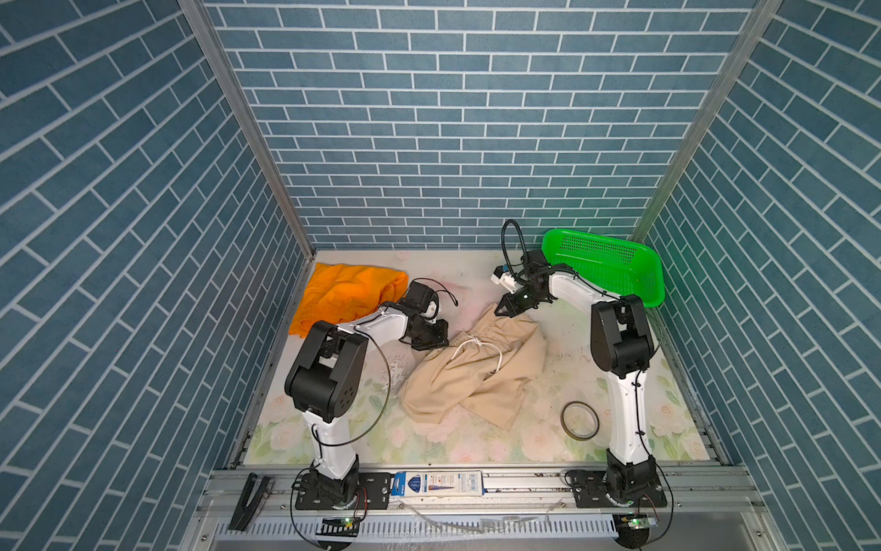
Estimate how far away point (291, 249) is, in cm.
118.0
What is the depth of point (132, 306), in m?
0.581
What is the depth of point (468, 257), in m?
1.241
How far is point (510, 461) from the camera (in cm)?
80.0
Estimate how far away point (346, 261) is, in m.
1.229
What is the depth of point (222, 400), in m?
0.818
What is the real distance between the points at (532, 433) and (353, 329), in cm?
54.6
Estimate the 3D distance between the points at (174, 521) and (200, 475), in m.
0.085
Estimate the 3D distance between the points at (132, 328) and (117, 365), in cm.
6.3
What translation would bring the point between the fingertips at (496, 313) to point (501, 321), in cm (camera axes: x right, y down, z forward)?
1.3, 2.3, -1.8
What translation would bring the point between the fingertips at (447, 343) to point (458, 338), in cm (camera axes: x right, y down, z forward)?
3.2, -1.5, -0.1
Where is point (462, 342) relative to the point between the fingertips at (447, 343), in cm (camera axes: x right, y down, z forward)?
4.3, -0.8, -2.8
